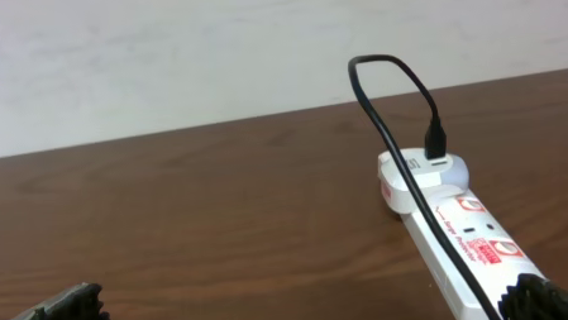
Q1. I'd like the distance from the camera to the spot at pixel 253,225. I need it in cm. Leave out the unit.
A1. 39.7

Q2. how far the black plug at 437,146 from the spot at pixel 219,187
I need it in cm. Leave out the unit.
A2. 24.0

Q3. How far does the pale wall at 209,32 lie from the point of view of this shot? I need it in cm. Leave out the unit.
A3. 56.5

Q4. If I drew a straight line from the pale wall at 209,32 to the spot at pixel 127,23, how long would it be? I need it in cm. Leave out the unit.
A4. 10.8

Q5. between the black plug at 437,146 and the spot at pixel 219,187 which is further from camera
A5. spot at pixel 219,187

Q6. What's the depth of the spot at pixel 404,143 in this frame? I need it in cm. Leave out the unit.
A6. 48.9

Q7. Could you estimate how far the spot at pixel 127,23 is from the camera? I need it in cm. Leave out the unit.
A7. 55.3

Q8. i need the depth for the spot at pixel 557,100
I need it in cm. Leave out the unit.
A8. 52.8

